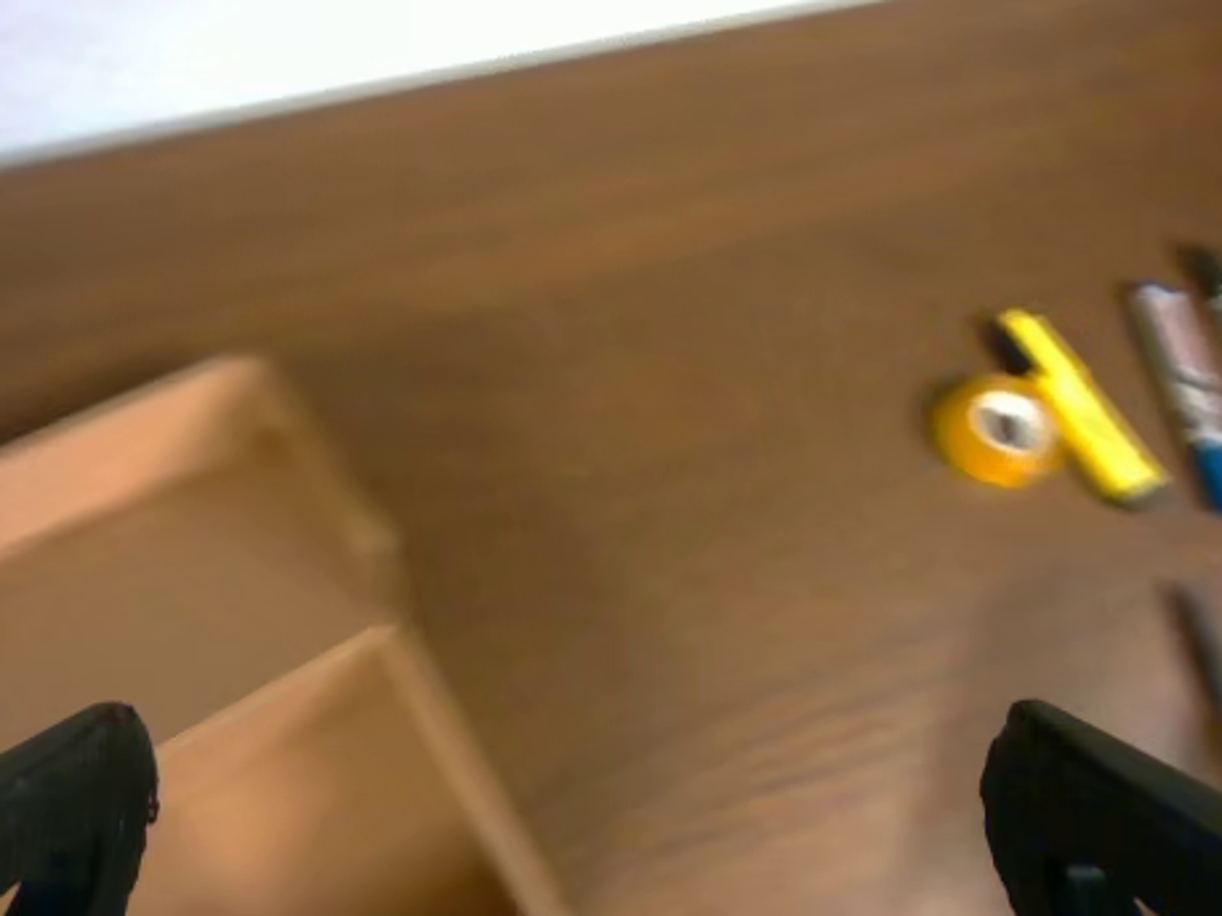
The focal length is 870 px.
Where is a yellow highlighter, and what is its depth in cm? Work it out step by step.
Position in the image: (1127, 475)
Endpoints: (1004, 313), (1146, 499)
Apparent span = sqrt((1146 - 1004)**2 + (499 - 313)**2) = 234 px
True span ~ 12.1 cm
Distance from the camera = focal length * true span / apparent span = 870 * 12.1 / 234 = 45.0 cm
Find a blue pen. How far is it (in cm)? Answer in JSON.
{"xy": [1162, 307], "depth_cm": 49.4}
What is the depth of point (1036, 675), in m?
0.410
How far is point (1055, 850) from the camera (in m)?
0.083
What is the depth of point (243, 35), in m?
0.423
